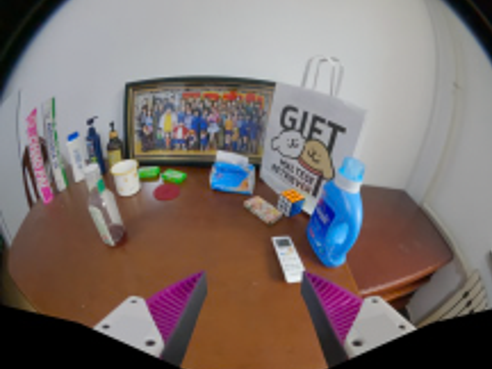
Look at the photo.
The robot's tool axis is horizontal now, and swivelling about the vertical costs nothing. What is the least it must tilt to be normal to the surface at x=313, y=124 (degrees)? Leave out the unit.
1
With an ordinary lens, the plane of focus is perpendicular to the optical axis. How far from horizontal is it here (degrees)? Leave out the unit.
58
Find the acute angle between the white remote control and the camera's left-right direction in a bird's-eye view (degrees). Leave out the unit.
82
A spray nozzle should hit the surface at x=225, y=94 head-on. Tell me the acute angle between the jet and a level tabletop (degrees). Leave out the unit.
12
